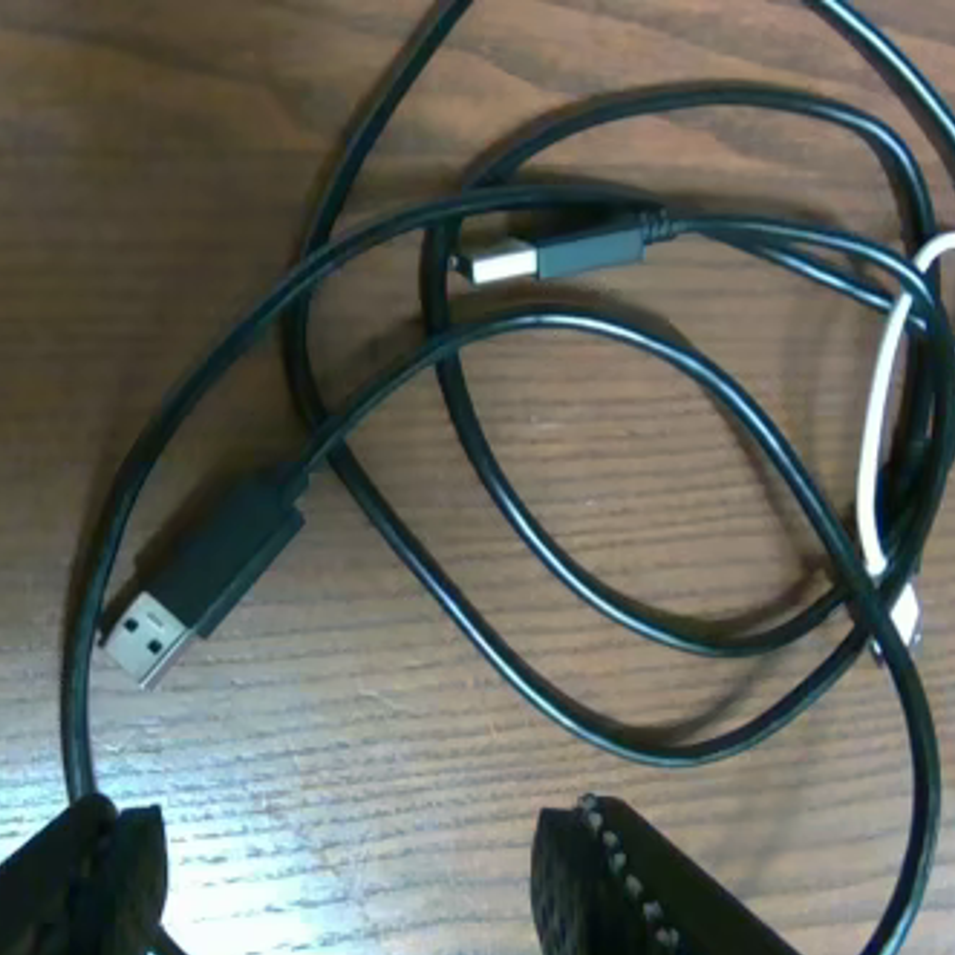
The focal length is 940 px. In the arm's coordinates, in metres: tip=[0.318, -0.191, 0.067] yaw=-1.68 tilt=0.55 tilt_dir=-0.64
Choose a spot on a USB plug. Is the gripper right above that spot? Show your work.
USB plug: at (240, 535)
Spot straight below the gripper: (220, 712)
Offset right in the picture ~ 0.002 m
Offset up in the picture ~ 0.031 m
Picture right, in the arm's axes = (cos(yaw), sin(yaw)) = (cos(-1.68), sin(-1.68)) = (-0.109, -0.994)
Picture up, in the arm's axes = (-sin(yaw), cos(yaw)) = (0.994, -0.109)
Move = offset right * picture right + offset up * picture up = 0.002 * (-0.109, -0.994) + 0.031 * (0.994, -0.109) = (0.031, -0.005) m
Target = tip + move = (0.318, -0.191) + (0.031, -0.005) = (0.349, -0.196) m
Length of the move = sqrt(0.031**2 + (-0.005)**2) = 0.031 m
Lined up (within 0.02 m)? 0.031 >= 0.02, so no
